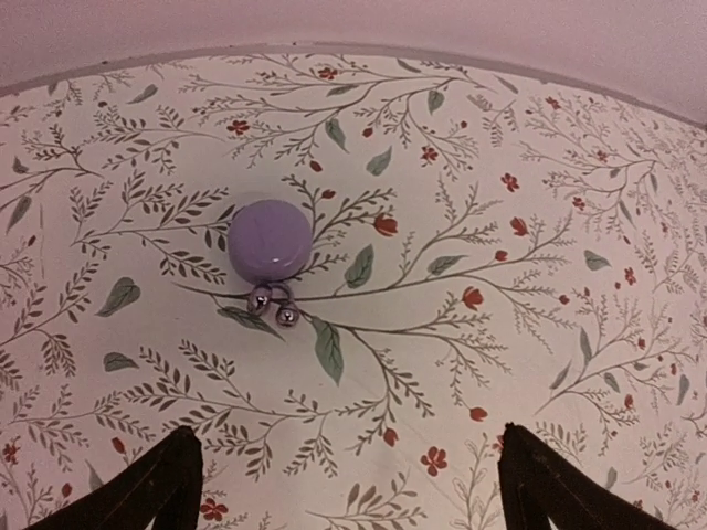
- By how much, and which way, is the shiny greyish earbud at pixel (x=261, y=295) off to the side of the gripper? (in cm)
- Probably 5.0 centimeters to the left.
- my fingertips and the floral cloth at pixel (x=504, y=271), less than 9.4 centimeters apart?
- Nope
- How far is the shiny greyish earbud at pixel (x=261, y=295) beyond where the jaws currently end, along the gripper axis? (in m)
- About 0.114 meters.
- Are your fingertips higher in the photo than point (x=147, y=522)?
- Yep.
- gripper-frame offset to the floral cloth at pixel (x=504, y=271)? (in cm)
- Move 10.6 centimeters to the right, 2.6 centimeters down and 15.8 centimeters forward.
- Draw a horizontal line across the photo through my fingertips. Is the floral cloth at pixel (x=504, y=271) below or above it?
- In the photo, the floral cloth at pixel (x=504, y=271) is above the fingertips.
